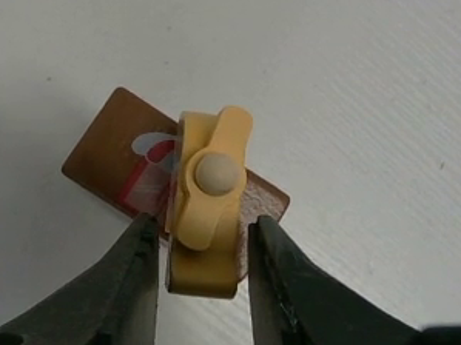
<question>how long is the pale tan block near (210, 184)
Use meters.</question>
<answer>0.04 m.</answer>
<question>Not the pixel distance, the real one: how far is the pale tan block near (210, 184) from the dark brown flat block near (113, 153), in meters?</question>
<answer>0.04 m.</answer>
